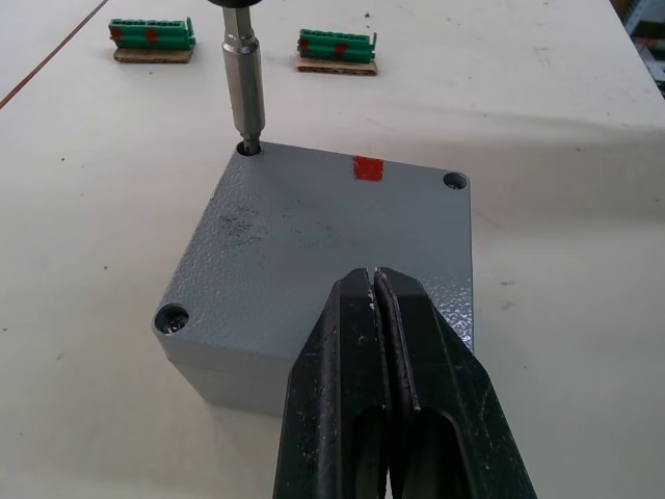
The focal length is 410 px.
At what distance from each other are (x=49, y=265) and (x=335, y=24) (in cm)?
24.1

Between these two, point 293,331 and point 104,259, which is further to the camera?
point 104,259

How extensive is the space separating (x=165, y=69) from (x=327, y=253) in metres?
0.202

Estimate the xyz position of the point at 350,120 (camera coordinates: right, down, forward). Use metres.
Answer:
(0.010, -0.072, 0.230)

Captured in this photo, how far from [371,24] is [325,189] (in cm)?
22.9

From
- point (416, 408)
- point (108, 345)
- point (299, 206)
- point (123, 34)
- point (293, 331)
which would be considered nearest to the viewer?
point (416, 408)

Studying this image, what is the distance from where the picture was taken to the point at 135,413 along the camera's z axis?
0.133 meters

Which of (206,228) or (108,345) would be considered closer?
(206,228)

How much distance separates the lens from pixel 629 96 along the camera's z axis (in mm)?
269

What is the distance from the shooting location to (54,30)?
0.262 metres

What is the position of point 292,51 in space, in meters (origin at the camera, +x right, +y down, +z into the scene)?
(-0.026, -0.129, 0.267)

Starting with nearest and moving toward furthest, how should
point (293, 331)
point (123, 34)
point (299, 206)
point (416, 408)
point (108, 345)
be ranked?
1. point (416, 408)
2. point (293, 331)
3. point (299, 206)
4. point (108, 345)
5. point (123, 34)

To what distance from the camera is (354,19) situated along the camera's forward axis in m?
0.299

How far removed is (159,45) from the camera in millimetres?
247

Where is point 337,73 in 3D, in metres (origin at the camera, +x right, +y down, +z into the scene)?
(0.003, -0.110, 0.257)

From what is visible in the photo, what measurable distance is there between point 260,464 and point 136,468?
3.8 cm

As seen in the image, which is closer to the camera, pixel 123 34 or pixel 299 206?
pixel 299 206

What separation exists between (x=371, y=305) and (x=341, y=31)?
0.867ft

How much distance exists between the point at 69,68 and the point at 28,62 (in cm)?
2.5

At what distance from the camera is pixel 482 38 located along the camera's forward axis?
298mm

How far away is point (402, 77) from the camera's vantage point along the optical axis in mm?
259

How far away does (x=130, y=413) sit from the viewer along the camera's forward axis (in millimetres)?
133

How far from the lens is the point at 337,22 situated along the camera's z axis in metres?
0.295
